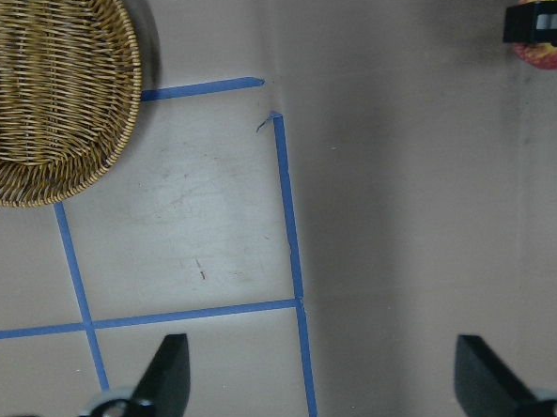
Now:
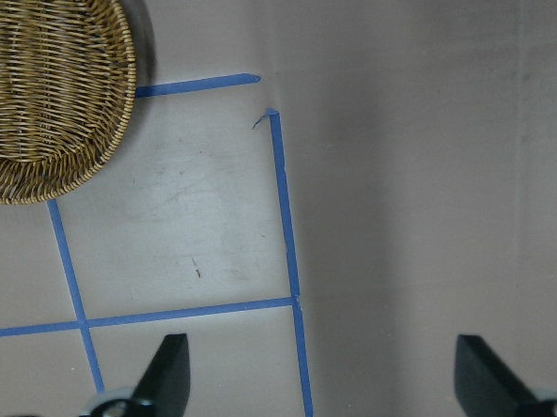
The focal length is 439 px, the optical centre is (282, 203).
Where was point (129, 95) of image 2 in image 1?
[134, 99]
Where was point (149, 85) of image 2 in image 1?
[155, 89]
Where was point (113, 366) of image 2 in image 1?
[118, 368]
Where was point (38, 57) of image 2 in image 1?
[45, 62]
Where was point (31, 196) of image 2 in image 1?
[38, 199]
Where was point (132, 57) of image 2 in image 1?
[138, 62]
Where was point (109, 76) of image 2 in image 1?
[115, 80]
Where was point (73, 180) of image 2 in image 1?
[79, 183]
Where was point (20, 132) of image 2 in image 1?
[27, 136]
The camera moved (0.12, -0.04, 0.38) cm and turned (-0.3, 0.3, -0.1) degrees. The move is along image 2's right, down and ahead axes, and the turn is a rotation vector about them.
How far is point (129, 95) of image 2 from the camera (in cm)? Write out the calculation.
In image 1: (134, 99)
Lens distortion: small
Without the rotation = (134, 99) rotated by (0.3, -0.3, 0.1) degrees = (131, 96)
Parallax in x = 131 − 129 = 2 px, too small to triangulate
Estimated depth ≈ 38.7 cm
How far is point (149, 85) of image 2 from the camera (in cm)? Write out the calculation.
In image 1: (155, 89)
Lens distortion: small
Without the rotation = (155, 89) rotated by (0.3, -0.3, 0.1) degrees = (153, 86)
Parallax in x = 153 − 149 = 4 px, too small to triangulate
Estimated depth ≈ 41.5 cm
